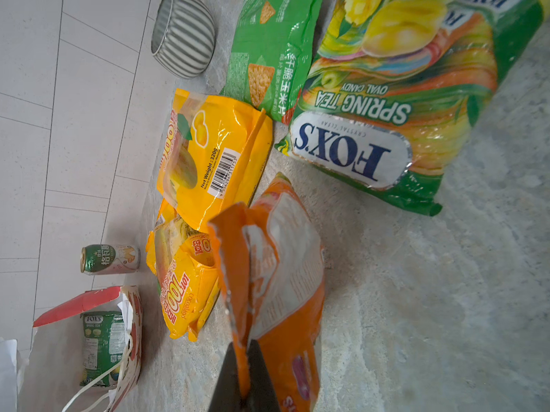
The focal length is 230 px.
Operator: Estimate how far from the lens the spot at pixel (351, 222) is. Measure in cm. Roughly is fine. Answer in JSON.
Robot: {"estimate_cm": 19}
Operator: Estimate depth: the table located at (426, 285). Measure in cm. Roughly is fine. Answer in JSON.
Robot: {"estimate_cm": 16}
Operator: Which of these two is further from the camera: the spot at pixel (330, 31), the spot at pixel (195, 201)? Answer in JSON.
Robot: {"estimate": "spot at pixel (195, 201)"}
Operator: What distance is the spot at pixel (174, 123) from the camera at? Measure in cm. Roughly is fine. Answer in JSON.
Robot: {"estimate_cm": 29}
